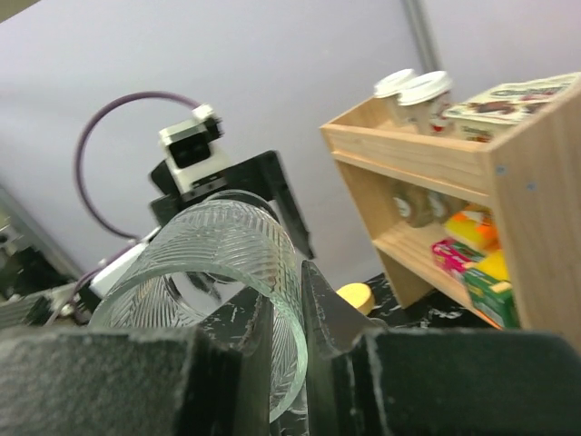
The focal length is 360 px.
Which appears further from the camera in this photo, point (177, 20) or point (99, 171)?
point (99, 171)

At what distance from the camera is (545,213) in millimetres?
354

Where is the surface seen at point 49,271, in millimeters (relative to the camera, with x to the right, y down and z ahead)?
(-639, 129, 919)

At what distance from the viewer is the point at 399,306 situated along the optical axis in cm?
86.8

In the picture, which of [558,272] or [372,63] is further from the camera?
[372,63]

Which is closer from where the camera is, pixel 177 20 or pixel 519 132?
pixel 519 132

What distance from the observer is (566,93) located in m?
0.323

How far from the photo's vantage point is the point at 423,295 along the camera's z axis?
861 millimetres

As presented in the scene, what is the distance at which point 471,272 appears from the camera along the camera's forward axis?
1.545 ft

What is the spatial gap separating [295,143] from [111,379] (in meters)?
0.867

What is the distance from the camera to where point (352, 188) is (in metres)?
0.713

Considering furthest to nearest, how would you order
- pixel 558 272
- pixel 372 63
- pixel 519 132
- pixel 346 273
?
pixel 346 273 > pixel 372 63 > pixel 558 272 > pixel 519 132

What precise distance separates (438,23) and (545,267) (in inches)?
24.36

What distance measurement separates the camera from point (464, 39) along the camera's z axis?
721 millimetres

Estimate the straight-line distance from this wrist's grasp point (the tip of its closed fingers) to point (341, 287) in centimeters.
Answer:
92.4

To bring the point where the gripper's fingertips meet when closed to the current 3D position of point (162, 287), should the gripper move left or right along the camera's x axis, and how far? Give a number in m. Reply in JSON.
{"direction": "left", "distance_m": 0.049}

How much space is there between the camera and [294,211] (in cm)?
34.9

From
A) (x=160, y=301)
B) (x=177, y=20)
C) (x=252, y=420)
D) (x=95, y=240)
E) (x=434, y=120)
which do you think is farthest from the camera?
(x=95, y=240)

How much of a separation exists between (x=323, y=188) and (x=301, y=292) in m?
0.817

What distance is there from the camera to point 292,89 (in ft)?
2.707

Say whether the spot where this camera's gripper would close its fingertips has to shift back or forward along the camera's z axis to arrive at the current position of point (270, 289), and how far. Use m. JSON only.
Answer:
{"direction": "back", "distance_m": 0.045}

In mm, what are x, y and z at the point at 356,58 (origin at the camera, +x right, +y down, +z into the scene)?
(144, -377, 818)

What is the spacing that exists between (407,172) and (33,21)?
79.3cm

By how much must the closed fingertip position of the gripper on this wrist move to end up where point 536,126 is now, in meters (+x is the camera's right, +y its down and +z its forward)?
(0.220, -0.105, 0.167)

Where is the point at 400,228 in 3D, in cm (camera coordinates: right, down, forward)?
(22.6, 1.4, 75.2)

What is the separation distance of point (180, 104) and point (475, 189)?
67.4 centimetres

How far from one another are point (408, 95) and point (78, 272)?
0.889 m
